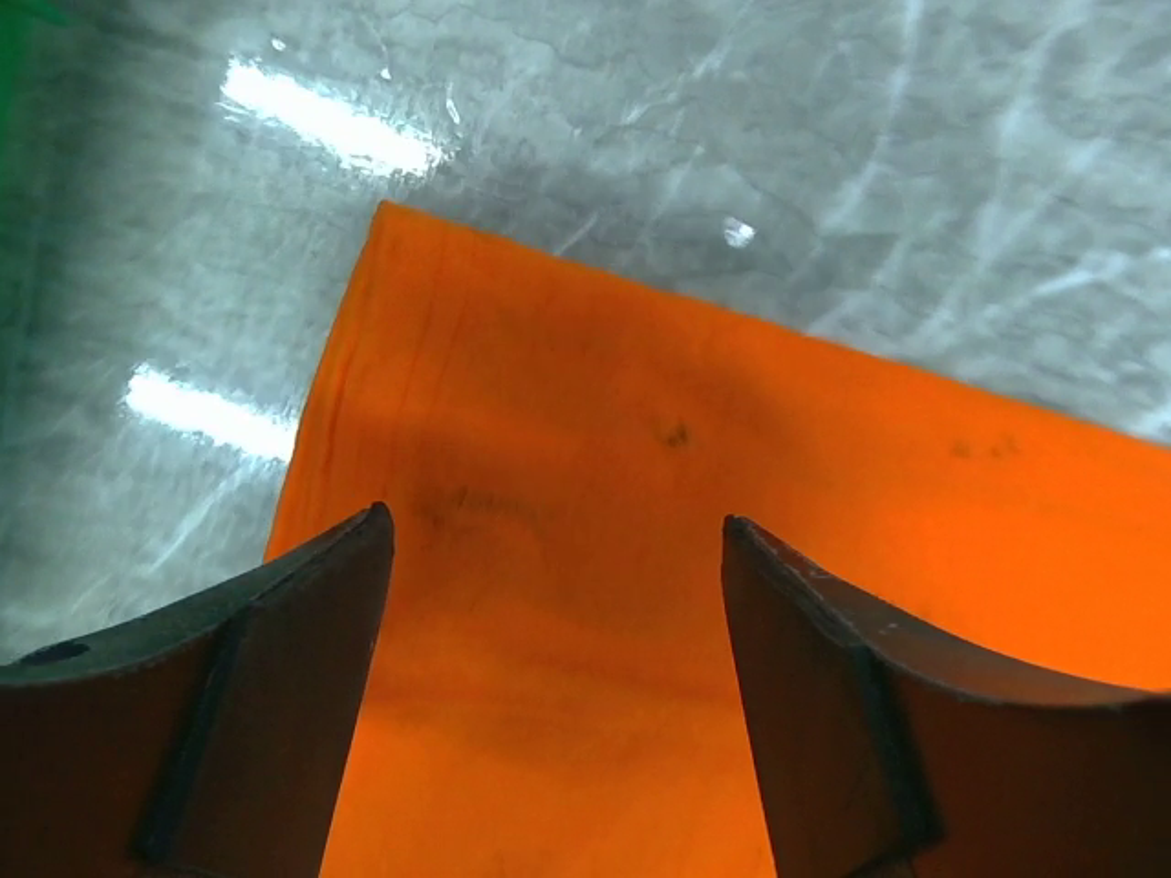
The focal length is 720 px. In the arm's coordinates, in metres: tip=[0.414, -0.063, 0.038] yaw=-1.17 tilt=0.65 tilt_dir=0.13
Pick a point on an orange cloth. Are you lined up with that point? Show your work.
Orange cloth: at (558, 421)
Going straight down, the gripper lands at: (537, 487)
Gap right in the image: about 0.005 m
Gap up in the image: about 0.016 m
Image right, in the arm's axes = (cos(yaw), sin(yaw)) = (cos(-1.17), sin(-1.17)) = (0.390, -0.921)
Image up, in the arm's axes = (-sin(yaw), cos(yaw)) = (0.921, 0.390)
Move = gap right * image right + gap up * image up = 0.005 * (0.390, -0.921) + 0.016 * (0.921, 0.390) = (0.017, 0.002) m
Goal = tip + move = (0.414, -0.063) + (0.017, 0.002) = (0.431, -0.061) m
Length of the move = sqrt(0.017^2 + 0.002^2) = 0.017 m
Lined up (within 0.02 m)? 0.017 < 0.02, so yes
